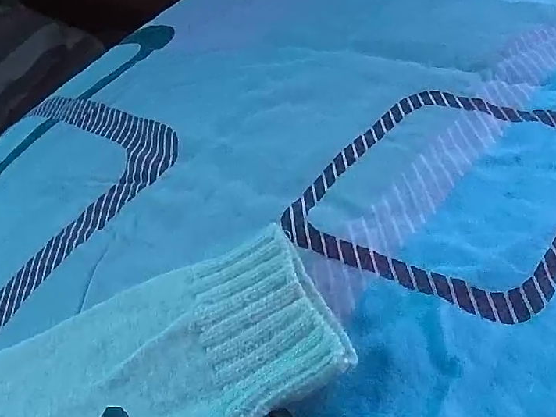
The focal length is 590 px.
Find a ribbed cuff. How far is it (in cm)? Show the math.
Location: (272, 340)
Endpoints: (207, 354), (319, 293)
Size in pixels = sqrt((319 - 207)**2 + (354 - 293)**2) = 128 px
Real size ~ 4.1 cm
Distance from the camera = focal length * real size / size in pixels = 590 * 4.1 / 128 = 18.9 cm
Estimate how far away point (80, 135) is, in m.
0.366
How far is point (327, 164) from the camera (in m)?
0.234
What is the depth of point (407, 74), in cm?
25.7
